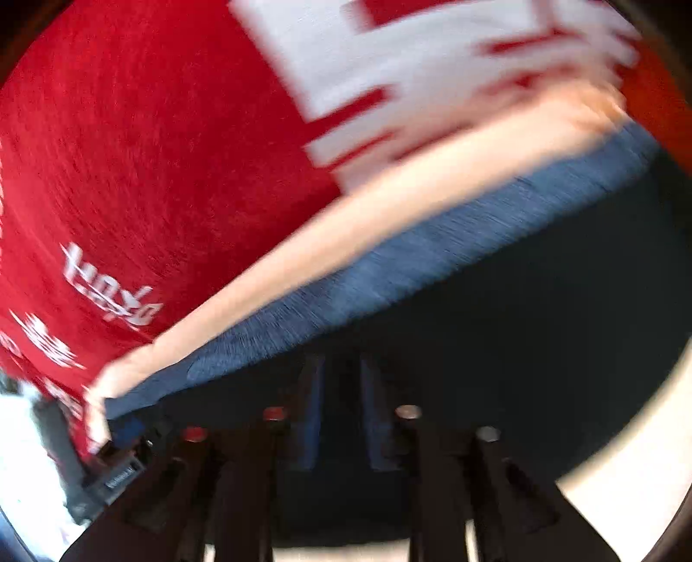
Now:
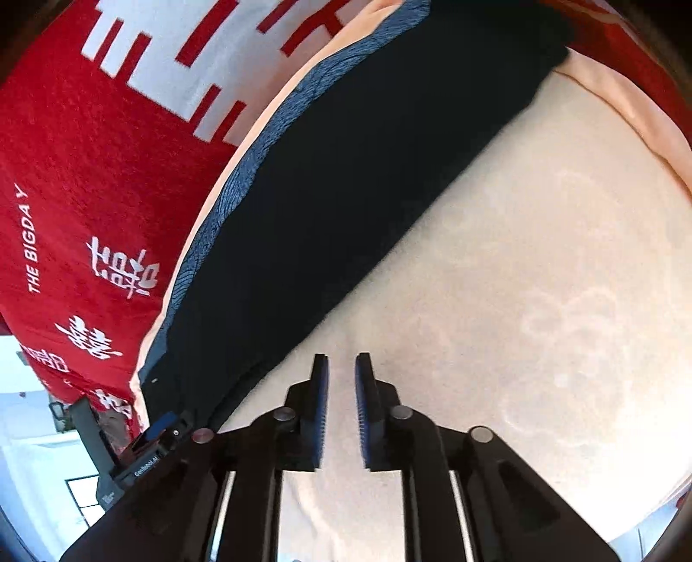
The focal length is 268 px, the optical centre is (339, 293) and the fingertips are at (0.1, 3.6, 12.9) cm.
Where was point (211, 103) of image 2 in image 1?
[364, 111]
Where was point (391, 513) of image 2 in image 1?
out of view
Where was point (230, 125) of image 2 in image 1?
[359, 155]
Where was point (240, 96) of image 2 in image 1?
[406, 122]
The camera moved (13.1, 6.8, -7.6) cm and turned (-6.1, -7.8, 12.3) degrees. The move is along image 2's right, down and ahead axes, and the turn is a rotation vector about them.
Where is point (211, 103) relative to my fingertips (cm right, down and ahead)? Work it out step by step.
Match in image 1: (364, 111)
Lens distortion: too large to triangulate
Depth ≈ 19.3 cm
Right of the camera ≈ -12.8 cm
Down from the camera ≈ -19.1 cm
Offset = (right, down, depth) - fingertips = (-12.8, -19.1, 19.3) - (0.1, 3.6, 12.9) = (-12.9, -22.7, 6.4) cm
Between the fingers? no
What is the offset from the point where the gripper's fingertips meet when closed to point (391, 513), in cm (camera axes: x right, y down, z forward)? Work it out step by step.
Match in image 1: out of view, so can't triangulate
Depth ≈ 13.9 cm
Right of the camera ≈ 3.7 cm
Down from the camera ≈ 15.6 cm
Offset = (right, down, depth) - fingertips = (3.7, 15.6, 13.9) - (0.1, 3.6, 12.9) = (3.6, 12.0, 1.0) cm
Between the fingers? no
